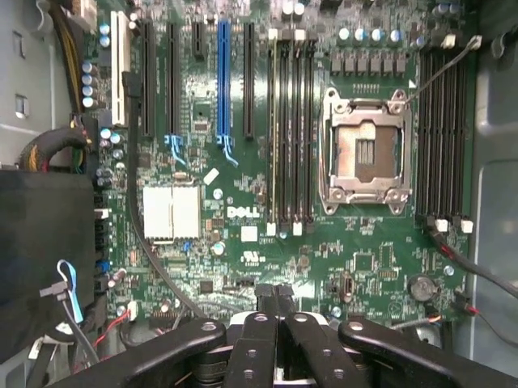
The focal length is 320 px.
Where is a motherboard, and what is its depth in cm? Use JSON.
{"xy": [297, 167], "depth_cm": 26.1}
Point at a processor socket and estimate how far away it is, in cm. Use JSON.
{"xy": [364, 135], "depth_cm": 25.9}
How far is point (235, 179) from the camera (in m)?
0.264
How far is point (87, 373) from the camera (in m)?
0.076
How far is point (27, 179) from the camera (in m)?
0.172
